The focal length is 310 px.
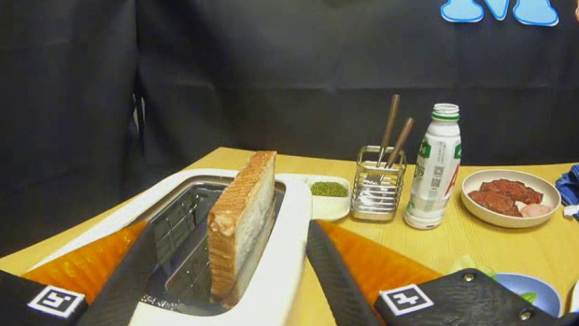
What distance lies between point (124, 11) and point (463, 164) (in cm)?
108.4

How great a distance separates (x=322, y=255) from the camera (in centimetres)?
13.2

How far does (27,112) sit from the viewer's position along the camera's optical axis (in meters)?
0.519

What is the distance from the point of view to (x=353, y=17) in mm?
649

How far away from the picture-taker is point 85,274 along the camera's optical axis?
8.7 centimetres

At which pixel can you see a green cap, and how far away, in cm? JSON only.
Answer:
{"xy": [445, 115], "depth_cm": 36.8}

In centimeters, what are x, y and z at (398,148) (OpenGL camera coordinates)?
(17.4, 2.1, -46.8)

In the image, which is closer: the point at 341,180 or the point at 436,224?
the point at 436,224

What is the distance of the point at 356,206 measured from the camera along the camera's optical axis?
46.7cm

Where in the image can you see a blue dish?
(528, 284)

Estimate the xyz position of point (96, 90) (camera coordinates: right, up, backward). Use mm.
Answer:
(-532, 217, -704)

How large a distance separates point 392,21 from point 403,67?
5.05 inches

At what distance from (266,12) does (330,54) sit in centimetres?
21.0

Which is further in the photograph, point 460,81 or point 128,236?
point 460,81

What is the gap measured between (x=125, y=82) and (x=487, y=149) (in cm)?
104.9

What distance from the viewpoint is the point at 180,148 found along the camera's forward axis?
92.1cm

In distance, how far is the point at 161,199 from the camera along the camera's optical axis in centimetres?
18.3

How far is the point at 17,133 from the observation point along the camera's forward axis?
1.652ft

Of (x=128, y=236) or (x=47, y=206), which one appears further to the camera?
(x=47, y=206)

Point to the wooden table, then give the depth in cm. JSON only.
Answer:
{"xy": [461, 246], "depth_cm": 37.1}
